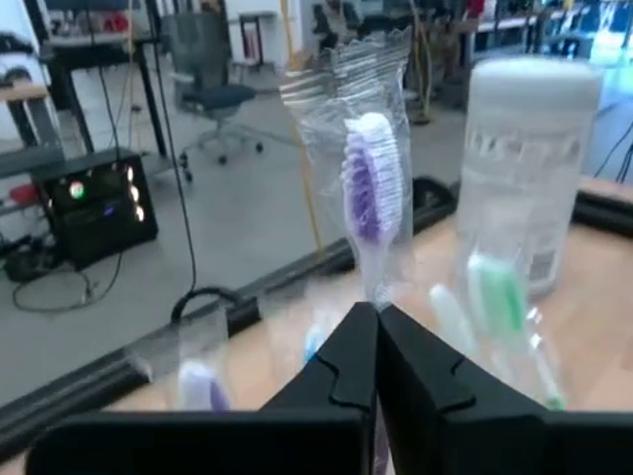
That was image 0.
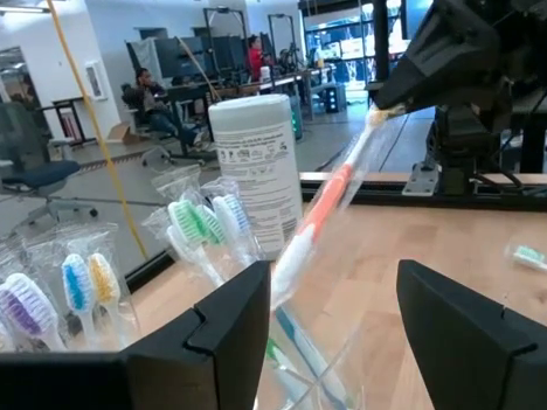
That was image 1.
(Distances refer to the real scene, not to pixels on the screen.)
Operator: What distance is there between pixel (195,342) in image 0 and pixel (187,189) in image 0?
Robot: about 9.3 feet
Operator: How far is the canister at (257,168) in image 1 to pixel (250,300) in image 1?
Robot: about 1.3 feet
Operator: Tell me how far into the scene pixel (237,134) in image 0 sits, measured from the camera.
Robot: about 12.5 feet
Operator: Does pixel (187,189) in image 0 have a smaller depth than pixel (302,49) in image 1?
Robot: yes
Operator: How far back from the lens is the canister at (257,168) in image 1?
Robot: about 1.6 feet
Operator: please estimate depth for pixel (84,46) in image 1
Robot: about 17.9 feet
